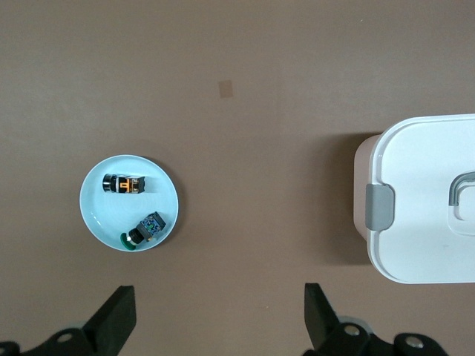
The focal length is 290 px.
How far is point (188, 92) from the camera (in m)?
0.523
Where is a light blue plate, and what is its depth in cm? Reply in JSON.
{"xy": [111, 214], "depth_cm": 55.4}
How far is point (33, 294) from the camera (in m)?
0.586
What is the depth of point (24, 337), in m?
0.599
